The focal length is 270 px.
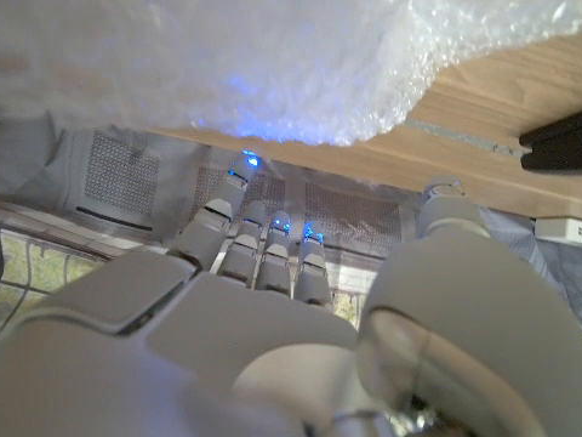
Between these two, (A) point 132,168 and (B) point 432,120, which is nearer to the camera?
(B) point 432,120

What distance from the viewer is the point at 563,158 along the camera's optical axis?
0.24 m

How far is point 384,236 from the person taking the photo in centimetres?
52.6

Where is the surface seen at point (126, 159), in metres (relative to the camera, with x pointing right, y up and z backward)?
(-0.290, 0.096, -0.493)

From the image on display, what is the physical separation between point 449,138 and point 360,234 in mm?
231

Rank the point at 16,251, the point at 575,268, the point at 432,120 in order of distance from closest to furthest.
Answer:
the point at 432,120, the point at 16,251, the point at 575,268

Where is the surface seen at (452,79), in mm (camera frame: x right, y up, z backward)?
(133, 105, -220)

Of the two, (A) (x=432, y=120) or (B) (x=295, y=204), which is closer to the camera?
(A) (x=432, y=120)

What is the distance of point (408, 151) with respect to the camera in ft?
1.25

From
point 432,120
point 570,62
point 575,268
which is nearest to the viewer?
point 570,62

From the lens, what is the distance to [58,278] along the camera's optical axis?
43.0 centimetres

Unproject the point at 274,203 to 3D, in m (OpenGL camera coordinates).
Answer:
(-0.029, 0.025, -0.503)

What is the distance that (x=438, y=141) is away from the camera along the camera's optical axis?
33.4 cm

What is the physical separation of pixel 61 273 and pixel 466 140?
0.60 m

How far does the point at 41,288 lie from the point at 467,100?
2.011 ft

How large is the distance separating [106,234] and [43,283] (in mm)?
105

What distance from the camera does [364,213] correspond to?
1.747 ft

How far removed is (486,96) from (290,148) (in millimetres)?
280

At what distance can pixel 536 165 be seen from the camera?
265 mm

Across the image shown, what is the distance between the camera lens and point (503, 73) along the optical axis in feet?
0.67

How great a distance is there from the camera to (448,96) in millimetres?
243

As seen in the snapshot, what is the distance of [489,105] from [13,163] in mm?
637

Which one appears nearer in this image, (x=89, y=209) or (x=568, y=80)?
(x=568, y=80)
